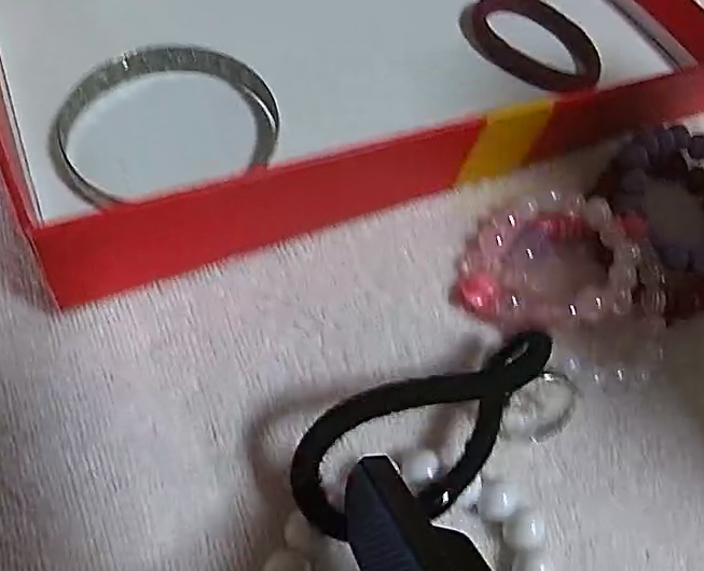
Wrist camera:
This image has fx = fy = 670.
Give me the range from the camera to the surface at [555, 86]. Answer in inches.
~8.5 in
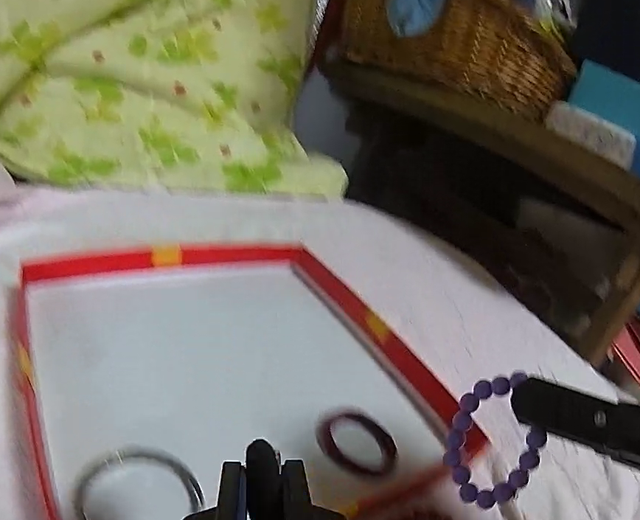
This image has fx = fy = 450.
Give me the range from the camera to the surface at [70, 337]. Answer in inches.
~10.8 in
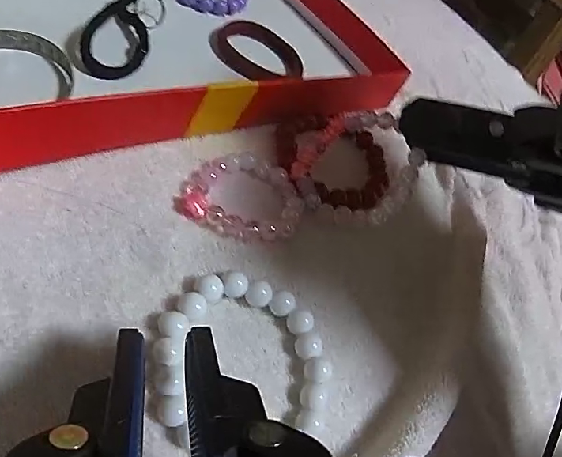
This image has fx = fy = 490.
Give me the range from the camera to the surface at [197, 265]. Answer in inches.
~6.7 in
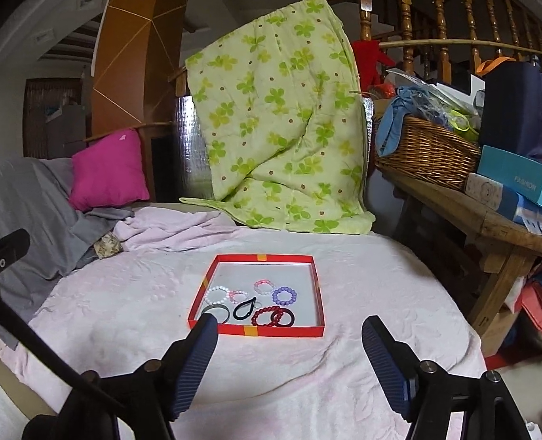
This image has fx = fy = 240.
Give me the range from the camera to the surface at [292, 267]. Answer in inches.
~25.3 in
